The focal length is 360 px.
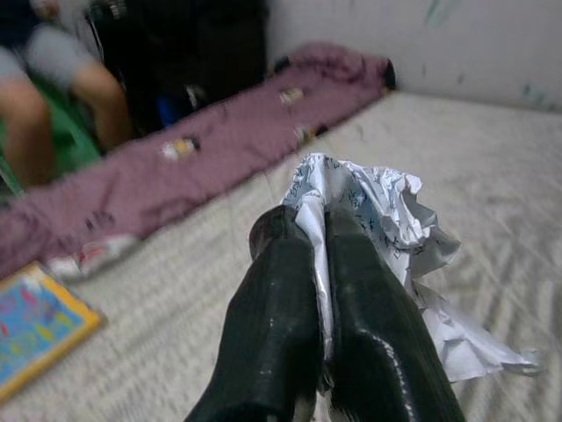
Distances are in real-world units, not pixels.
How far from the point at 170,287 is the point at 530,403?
0.495 metres

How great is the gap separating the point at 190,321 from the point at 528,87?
44.69 inches

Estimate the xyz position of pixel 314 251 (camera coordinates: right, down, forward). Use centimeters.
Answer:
(0.7, 0.8, 7.3)

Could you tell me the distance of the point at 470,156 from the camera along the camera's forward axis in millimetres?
847

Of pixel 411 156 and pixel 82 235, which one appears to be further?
pixel 411 156

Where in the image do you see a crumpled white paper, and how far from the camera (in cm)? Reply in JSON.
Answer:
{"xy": [386, 220], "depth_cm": 11.1}

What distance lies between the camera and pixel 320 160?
108 mm

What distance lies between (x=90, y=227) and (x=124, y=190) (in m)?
0.149

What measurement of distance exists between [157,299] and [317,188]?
52.3 centimetres

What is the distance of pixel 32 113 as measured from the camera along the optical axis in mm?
1004

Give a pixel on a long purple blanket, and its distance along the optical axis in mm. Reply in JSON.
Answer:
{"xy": [219, 150], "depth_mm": 930}

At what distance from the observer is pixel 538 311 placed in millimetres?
485

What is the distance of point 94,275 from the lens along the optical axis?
2.015ft

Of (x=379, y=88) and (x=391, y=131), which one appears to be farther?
(x=379, y=88)

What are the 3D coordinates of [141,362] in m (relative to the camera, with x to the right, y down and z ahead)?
(-0.183, 0.201, 0.470)

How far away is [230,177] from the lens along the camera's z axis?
0.822 metres

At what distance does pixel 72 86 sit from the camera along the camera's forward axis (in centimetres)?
115.1

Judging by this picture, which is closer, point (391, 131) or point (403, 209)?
point (403, 209)

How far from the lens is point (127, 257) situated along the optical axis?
649 millimetres
